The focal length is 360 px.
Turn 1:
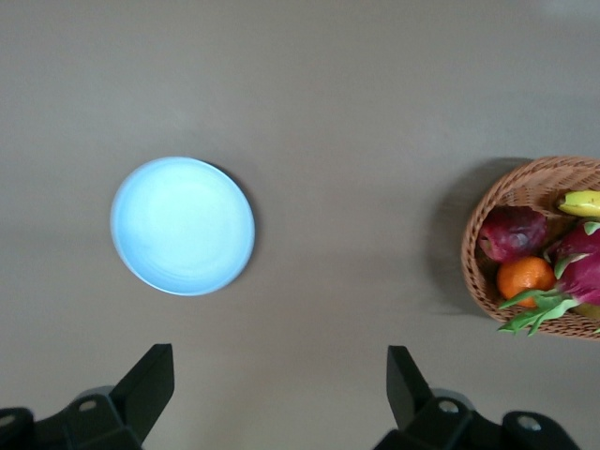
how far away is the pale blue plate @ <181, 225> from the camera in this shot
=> Approximately 53.2 centimeters
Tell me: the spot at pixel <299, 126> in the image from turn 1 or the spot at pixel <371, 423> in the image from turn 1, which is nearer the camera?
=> The spot at pixel <299, 126> in the image from turn 1
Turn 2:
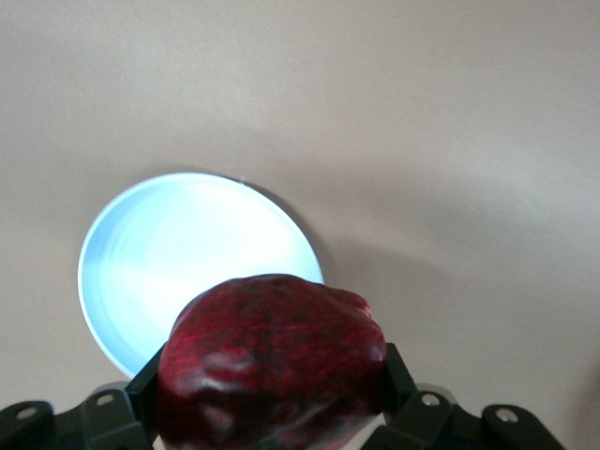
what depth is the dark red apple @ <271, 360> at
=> Approximately 11.0 centimeters
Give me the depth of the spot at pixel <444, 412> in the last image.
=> Approximately 10.2 centimeters
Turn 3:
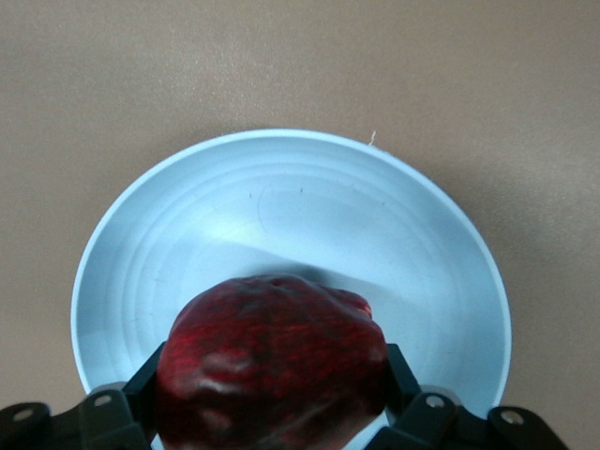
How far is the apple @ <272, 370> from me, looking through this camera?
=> Approximately 11.0 centimeters
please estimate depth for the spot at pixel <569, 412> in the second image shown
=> Approximately 33.3 centimeters
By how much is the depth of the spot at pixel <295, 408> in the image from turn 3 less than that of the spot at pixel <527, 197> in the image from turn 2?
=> 17.8 centimeters
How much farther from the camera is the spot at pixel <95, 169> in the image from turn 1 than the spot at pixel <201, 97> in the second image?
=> 24.6 centimeters
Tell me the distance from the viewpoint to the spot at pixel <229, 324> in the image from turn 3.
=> Approximately 11.7 centimeters
